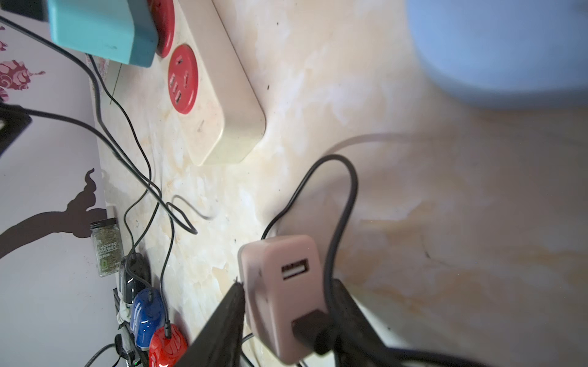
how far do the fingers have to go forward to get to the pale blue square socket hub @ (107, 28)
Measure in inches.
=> 2.7
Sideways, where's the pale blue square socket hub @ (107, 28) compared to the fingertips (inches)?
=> 3.8 to the left
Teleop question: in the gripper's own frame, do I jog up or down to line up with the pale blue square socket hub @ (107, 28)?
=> up
